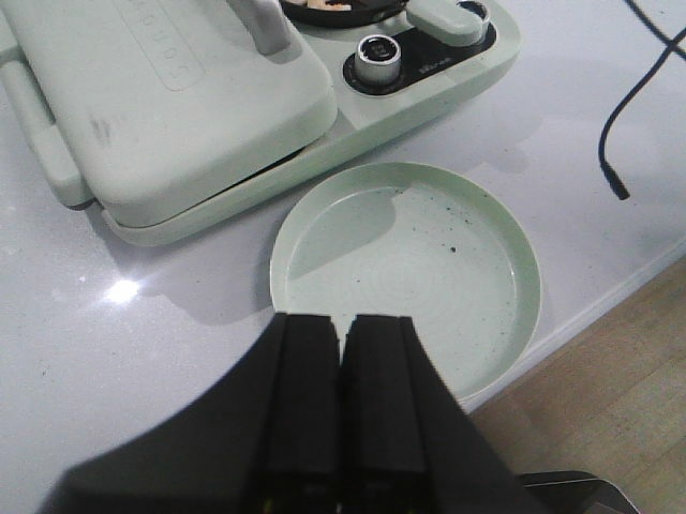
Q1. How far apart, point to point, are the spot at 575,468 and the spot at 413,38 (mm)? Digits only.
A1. 935

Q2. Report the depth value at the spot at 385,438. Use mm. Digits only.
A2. 76

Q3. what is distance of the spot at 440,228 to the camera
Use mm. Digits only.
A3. 394

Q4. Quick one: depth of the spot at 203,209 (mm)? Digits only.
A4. 337

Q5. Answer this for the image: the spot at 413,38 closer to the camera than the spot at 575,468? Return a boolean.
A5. true

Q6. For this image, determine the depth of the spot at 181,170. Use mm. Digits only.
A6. 308

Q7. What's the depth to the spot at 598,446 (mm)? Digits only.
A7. 1030

